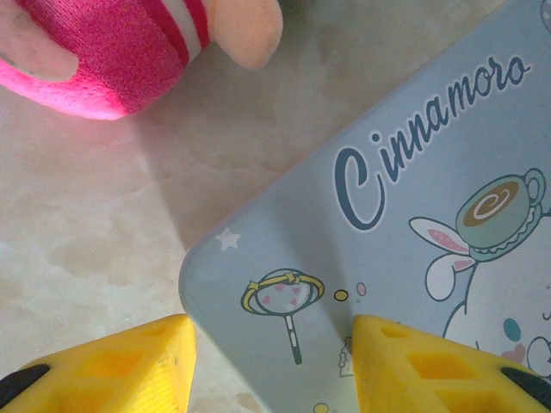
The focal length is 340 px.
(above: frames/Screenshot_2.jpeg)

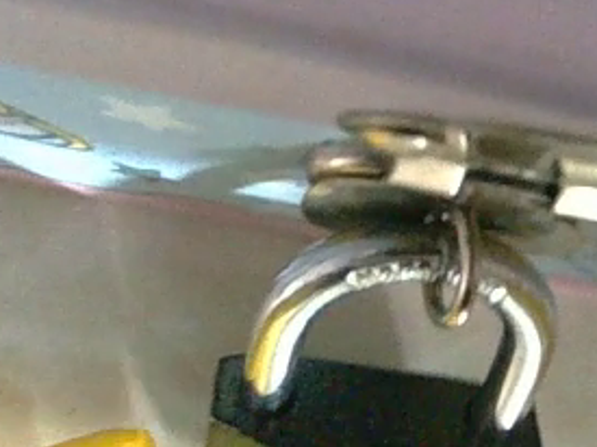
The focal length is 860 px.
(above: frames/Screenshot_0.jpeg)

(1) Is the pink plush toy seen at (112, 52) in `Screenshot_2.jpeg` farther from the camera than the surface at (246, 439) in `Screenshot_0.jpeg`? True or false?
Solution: True
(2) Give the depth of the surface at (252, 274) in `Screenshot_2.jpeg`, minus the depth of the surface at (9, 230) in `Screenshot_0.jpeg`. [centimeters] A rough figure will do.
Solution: -2 cm
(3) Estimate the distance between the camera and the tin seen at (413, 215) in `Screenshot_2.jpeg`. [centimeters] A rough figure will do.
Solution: ~10 cm
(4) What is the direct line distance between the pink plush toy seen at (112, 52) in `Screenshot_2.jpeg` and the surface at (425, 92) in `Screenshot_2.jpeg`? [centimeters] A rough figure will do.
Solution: ~10 cm
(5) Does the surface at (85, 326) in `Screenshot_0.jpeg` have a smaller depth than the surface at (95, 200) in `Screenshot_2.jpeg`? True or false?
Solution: True
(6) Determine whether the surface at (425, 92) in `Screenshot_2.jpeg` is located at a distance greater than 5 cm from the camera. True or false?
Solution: True
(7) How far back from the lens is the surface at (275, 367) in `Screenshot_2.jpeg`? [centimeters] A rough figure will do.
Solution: ~9 cm
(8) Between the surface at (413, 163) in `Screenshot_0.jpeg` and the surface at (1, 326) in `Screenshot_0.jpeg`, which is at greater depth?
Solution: The surface at (1, 326) in `Screenshot_0.jpeg`
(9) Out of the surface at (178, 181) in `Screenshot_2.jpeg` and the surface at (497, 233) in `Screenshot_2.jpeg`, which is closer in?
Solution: The surface at (497, 233) in `Screenshot_2.jpeg`
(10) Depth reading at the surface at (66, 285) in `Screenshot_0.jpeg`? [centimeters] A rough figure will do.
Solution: ~11 cm
